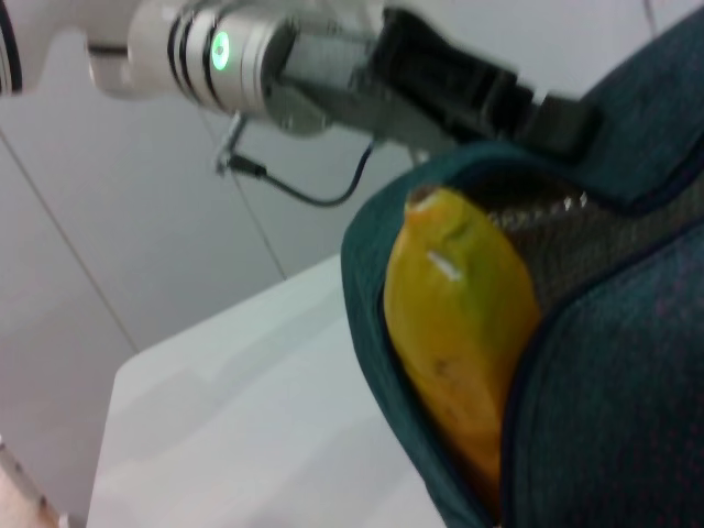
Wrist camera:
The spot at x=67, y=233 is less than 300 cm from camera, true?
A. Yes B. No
A
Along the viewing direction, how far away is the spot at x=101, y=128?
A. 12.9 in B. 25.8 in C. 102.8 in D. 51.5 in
D
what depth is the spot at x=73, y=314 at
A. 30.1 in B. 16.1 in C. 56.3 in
C
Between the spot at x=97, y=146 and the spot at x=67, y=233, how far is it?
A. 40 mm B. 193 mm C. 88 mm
B
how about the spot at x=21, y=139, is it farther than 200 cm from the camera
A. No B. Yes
A
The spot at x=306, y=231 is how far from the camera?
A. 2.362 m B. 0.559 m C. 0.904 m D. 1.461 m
D
